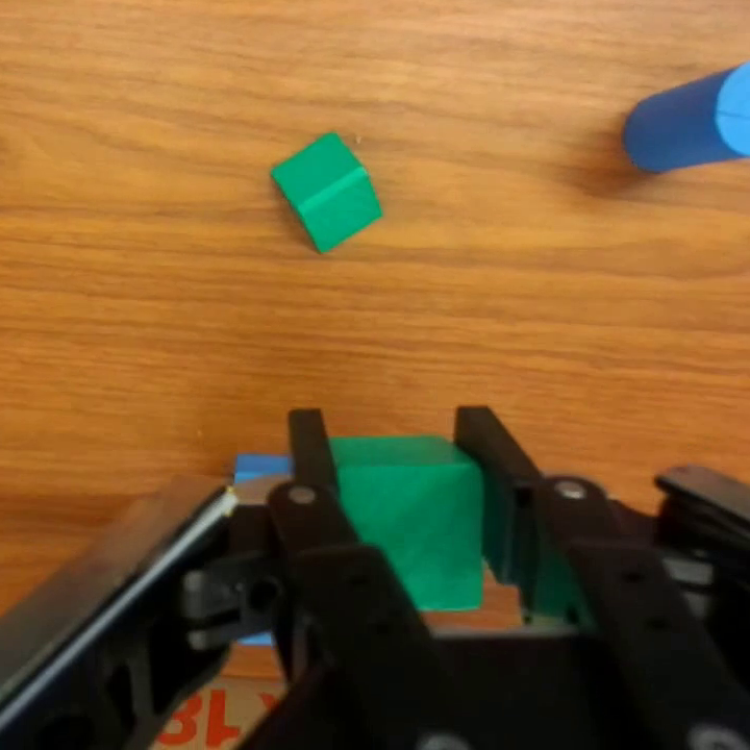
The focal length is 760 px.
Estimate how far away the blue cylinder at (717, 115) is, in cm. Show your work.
Physical size: about 2.8 cm
Endpoints: (705, 78), (731, 158)
Size in the image = sqrt((731 - 705)^2 + (158 - 78)^2) = 84 px
Depth = focal length * physical size / size in the image = 760 * 2.8 / 84 = 25.3 cm
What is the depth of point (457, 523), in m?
0.155
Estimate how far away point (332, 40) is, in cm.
29.7
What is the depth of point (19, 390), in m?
0.325
